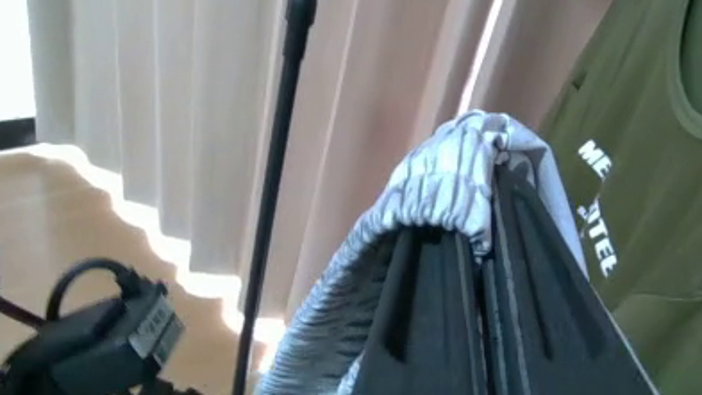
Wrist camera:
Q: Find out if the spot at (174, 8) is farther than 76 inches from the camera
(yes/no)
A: No.
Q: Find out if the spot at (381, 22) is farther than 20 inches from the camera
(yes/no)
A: Yes.
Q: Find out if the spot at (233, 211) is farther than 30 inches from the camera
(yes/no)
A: Yes.
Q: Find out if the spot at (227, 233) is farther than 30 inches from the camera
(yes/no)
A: Yes.
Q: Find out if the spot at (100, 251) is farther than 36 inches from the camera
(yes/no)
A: Yes.
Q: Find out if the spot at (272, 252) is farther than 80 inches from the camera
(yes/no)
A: No.
